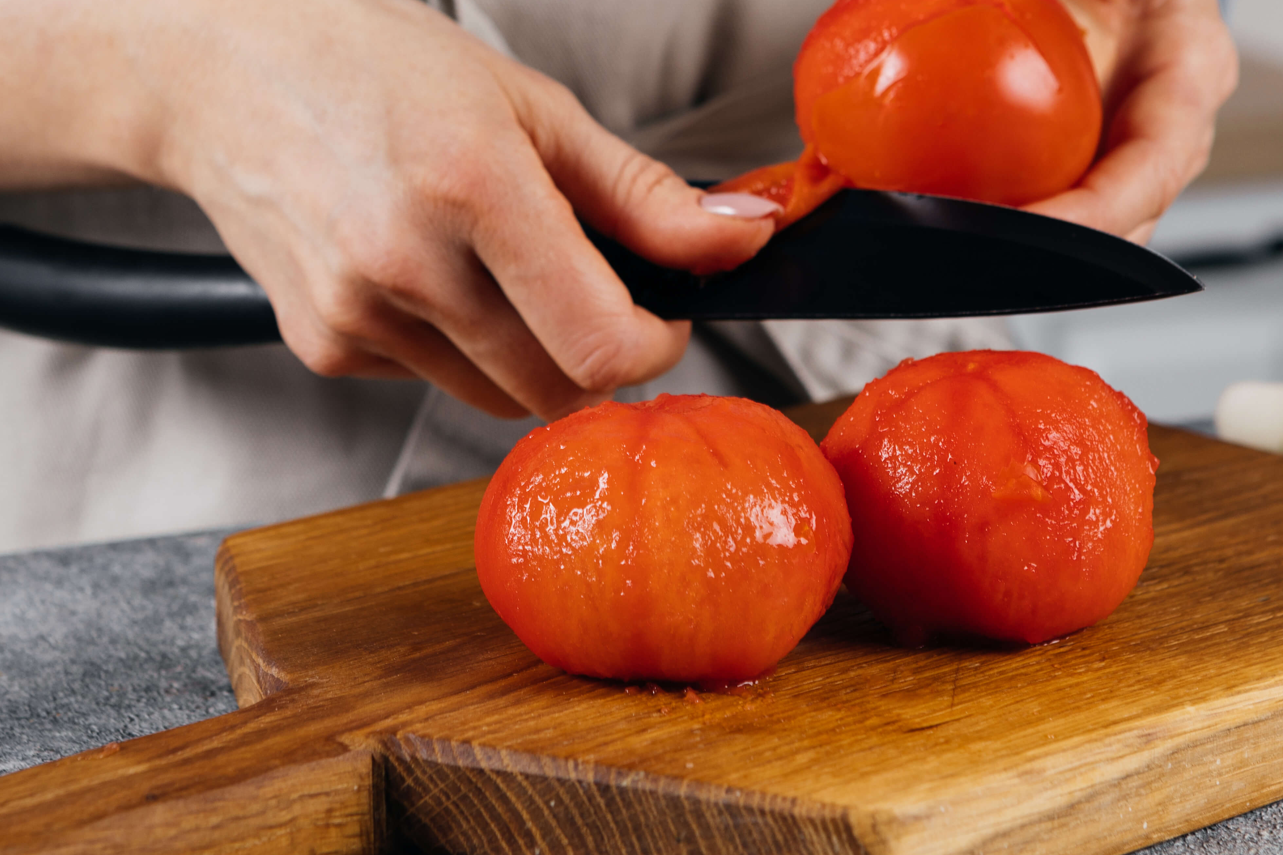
Q1. The kitchen knife is how far from the camera? Give it in cm. Digits only.
A1. 59.0

